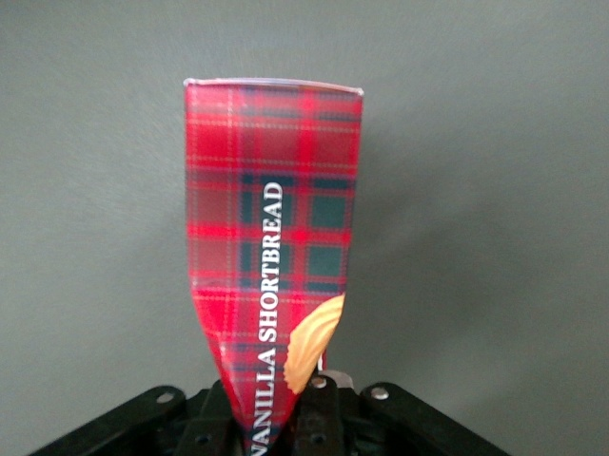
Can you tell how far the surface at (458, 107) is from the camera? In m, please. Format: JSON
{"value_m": 0.213}
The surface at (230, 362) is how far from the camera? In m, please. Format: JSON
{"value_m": 0.090}
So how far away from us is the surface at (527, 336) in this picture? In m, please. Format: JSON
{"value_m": 0.244}
